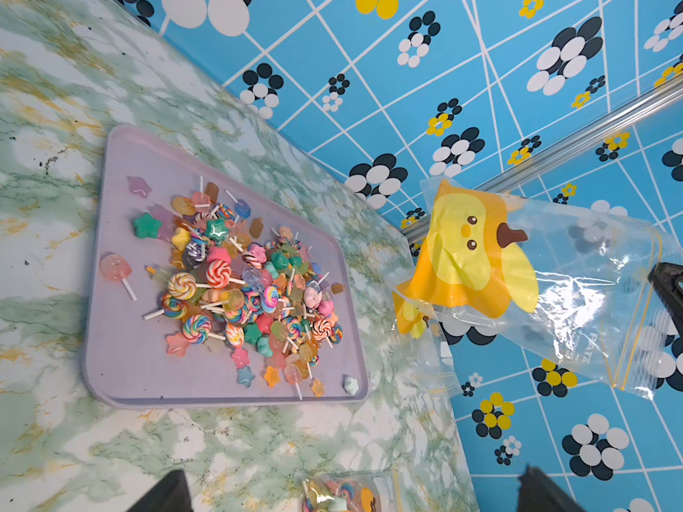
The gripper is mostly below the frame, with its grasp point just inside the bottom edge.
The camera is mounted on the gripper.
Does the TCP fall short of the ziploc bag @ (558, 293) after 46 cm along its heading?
nope
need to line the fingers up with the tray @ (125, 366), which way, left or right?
left
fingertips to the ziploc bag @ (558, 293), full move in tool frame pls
16.8 cm right, 5.0 cm down, 19.3 cm forward
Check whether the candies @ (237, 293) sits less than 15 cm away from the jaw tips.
nope
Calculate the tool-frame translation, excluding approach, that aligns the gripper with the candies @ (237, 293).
11.2 cm left, 8.8 cm down
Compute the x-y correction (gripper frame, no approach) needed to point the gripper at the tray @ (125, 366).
18.2 cm left, 10.3 cm down
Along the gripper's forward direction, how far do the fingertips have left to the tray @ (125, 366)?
17.5 cm
